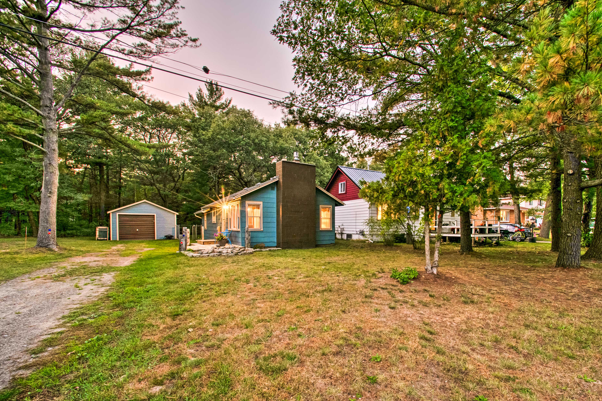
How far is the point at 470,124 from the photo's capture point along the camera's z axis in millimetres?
5131

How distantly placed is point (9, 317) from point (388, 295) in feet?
20.2

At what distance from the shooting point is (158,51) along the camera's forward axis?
401 inches

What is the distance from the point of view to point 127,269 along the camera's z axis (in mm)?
7200

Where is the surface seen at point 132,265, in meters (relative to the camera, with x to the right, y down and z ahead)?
(-5.59, 2.16, 7.84)

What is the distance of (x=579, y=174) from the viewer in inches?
257

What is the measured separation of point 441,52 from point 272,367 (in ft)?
23.7

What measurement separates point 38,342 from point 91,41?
1328cm

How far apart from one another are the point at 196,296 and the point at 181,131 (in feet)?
83.6

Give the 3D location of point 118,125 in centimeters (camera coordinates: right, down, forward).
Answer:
(-1849, -758, 2404)

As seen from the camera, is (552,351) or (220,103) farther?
(220,103)

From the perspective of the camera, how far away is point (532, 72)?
3.18m

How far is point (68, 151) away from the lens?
2172cm

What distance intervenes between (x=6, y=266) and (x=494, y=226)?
970 inches

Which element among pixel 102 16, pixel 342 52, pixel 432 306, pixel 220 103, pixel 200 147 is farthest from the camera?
pixel 220 103

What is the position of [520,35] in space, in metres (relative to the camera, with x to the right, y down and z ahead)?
(4.96, -3.72, 5.35)

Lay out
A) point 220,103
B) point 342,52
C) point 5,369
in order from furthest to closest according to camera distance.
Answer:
point 220,103 > point 342,52 > point 5,369

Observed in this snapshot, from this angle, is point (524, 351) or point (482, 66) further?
point (482, 66)

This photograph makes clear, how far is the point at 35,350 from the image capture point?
8.78 ft

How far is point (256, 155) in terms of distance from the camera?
75.2 feet

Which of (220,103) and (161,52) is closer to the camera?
(161,52)

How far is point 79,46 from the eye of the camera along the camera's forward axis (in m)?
5.42

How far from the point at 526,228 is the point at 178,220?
35.0 m
